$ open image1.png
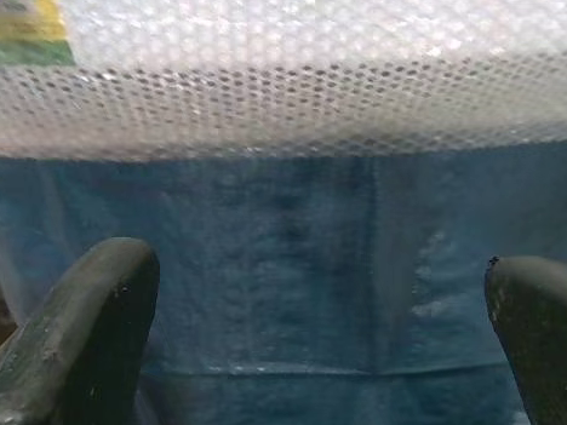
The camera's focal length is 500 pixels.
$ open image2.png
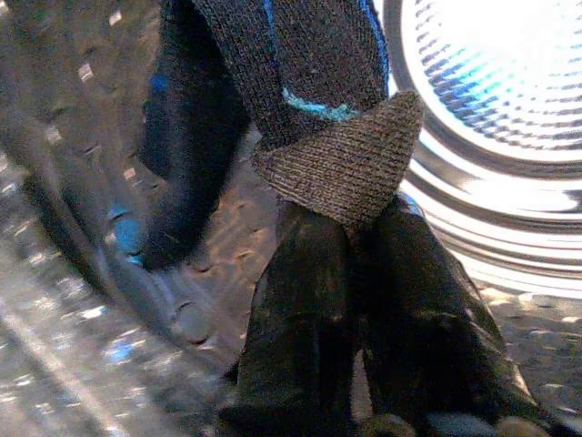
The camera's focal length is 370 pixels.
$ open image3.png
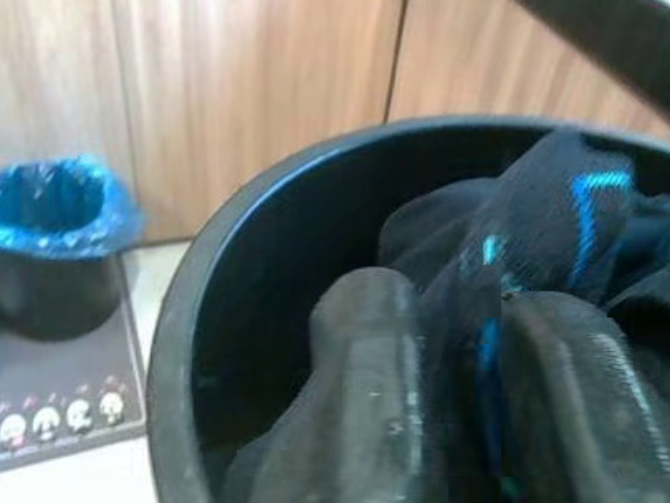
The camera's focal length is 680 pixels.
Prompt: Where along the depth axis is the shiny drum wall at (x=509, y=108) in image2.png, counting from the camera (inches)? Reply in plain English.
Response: Looking through the camera, the shiny drum wall at (x=509, y=108) in image2.png is about 16.5 inches away.

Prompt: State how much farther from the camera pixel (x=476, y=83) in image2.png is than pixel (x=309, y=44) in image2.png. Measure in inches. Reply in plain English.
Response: The difference in camera distance, pixel (x=476, y=83) in image2.png minus pixel (x=309, y=44) in image2.png, is 13.8 inches.

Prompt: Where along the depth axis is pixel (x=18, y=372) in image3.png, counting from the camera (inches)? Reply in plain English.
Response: The picture puts pixel (x=18, y=372) in image3.png at a depth of 43.8 inches.

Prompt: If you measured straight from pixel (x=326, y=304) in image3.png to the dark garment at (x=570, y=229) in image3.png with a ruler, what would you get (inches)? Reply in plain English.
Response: The distance of pixel (x=326, y=304) in image3.png from the dark garment at (x=570, y=229) in image3.png is about 1.9 inches.

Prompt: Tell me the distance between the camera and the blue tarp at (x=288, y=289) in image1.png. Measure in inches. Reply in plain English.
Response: In camera coordinates, the blue tarp at (x=288, y=289) in image1.png has a depth of 15.4 inches.

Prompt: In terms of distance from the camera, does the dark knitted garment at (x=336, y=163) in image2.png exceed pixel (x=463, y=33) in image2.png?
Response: no

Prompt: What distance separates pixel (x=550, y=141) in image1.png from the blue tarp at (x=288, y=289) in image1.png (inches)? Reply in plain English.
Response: Pixel (x=550, y=141) in image1.png and the blue tarp at (x=288, y=289) in image1.png sit about 8.6 inches from each other.

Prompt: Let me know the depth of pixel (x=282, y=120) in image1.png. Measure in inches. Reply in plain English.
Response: The picture puts pixel (x=282, y=120) in image1.png at a depth of 11.9 inches.

